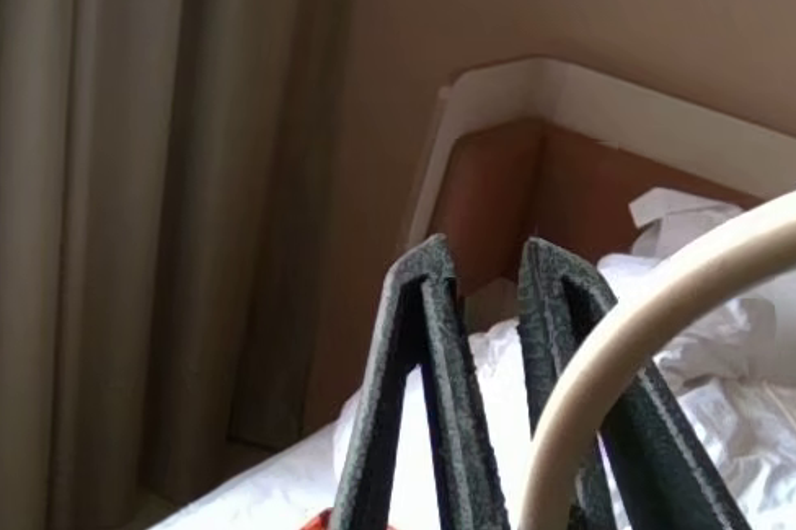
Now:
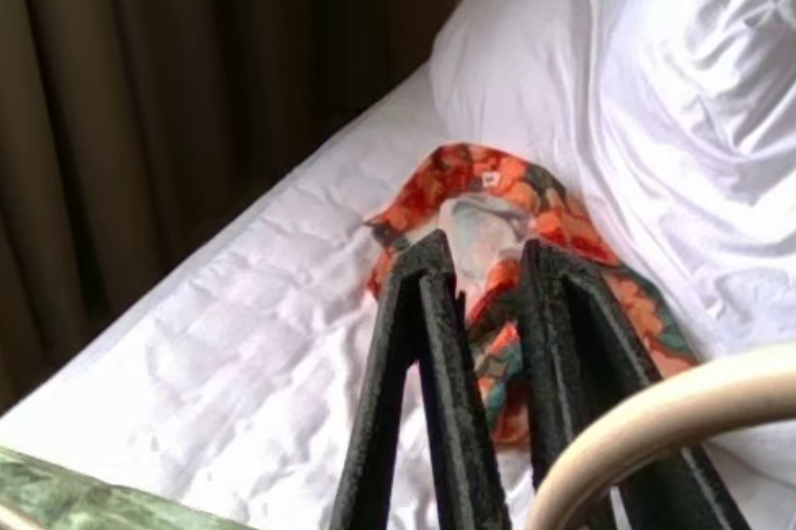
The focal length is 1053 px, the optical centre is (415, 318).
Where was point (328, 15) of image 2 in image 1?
[258, 360]
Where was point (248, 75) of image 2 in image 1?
[172, 404]
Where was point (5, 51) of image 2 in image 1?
out of view
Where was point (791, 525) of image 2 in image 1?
out of view
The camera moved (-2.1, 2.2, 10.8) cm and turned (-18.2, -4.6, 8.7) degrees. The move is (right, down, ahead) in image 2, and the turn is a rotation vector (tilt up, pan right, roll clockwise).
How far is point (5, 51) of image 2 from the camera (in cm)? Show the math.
In image 1: out of view, so can't triangulate
Depth by eye: about 162.2 cm
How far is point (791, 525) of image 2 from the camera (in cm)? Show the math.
In image 1: out of view, so can't triangulate
Depth by eye: about 95.7 cm
